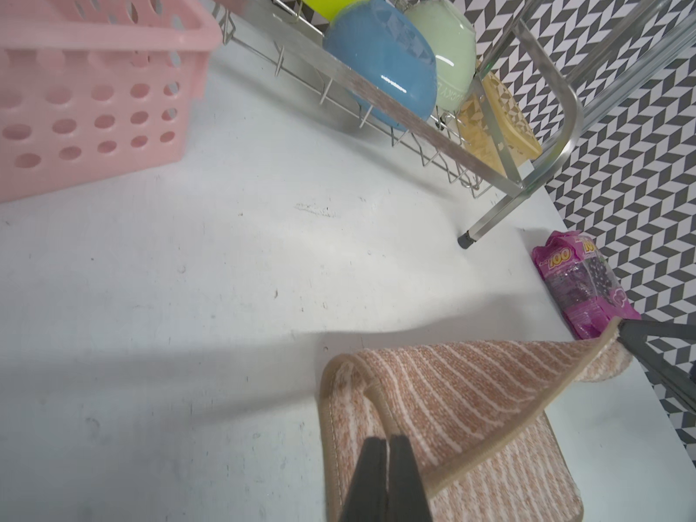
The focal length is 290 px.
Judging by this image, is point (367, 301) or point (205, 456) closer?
point (205, 456)

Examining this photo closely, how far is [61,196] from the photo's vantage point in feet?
0.505

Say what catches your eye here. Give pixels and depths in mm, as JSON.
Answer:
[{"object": "dishcloth", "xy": [444, 397], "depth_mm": 152}]

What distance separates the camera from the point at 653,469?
1.153ft

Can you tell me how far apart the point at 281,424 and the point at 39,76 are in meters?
0.170

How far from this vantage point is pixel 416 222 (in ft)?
1.063

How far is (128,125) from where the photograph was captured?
0.148 m

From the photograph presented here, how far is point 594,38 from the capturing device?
52.9cm

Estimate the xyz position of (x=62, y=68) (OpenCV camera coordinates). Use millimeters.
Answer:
(-103, -65, 111)

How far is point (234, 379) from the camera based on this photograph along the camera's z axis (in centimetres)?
15.8

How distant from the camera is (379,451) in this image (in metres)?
0.077

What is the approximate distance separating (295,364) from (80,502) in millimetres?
101

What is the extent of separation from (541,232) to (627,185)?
26.0 cm

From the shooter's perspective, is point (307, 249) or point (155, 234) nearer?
point (155, 234)

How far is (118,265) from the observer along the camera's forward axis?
15.5 cm

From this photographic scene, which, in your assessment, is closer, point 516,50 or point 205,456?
point 205,456

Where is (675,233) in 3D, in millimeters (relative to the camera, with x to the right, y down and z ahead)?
(623, -50, 537)

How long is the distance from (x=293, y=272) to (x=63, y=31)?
144mm
